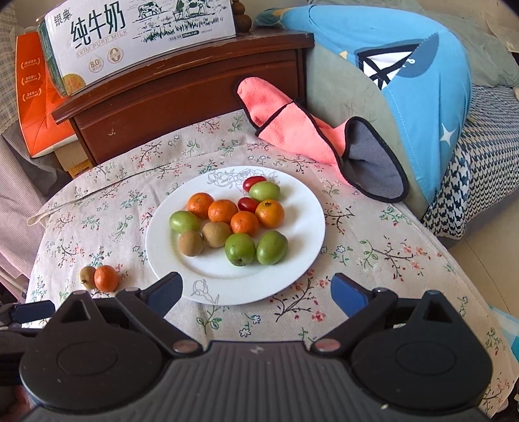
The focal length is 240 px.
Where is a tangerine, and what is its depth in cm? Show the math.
Pixel: (269, 211)
Edges: (263, 201), (277, 226)
Span in the image = √((277 - 263)² + (226 - 201)²) = 29 px
Actual span ≈ 3.2 cm
Depth = focal length × actual span / span in the image = 240 × 3.2 / 29 = 26.5 cm
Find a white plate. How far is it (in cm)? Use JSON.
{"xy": [211, 280], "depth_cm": 23.0}
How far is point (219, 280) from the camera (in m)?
0.23
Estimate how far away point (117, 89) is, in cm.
31.6
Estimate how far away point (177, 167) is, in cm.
40.1
